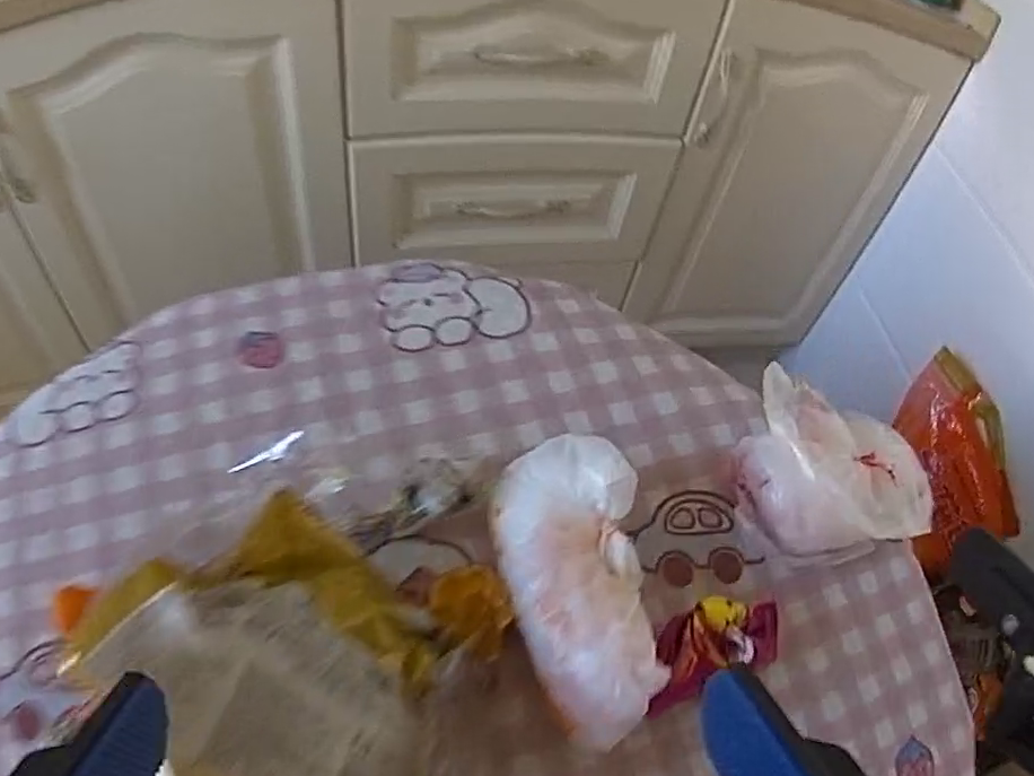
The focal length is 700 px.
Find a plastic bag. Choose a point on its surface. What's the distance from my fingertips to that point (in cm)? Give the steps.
Where the fingertips would meet: at (431, 664), depth ≈ 13.1 cm
Plastic bag: at (572, 573), depth ≈ 25.1 cm
Ahead = object depth - fingertip depth = 25.1 - 13.1 = 12.0 cm
Right of the fingertips ≈ 5.2 cm
Down from the fingertips ≈ -0.2 cm
Distance = √(ahead² + right² + down²) = √(12.0² + 5.2² + (-0.2)²) = 13.1 cm
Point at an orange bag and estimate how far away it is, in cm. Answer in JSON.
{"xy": [948, 419], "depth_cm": 73.9}
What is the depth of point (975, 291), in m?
0.72
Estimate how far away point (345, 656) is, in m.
0.23
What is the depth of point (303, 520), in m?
0.25
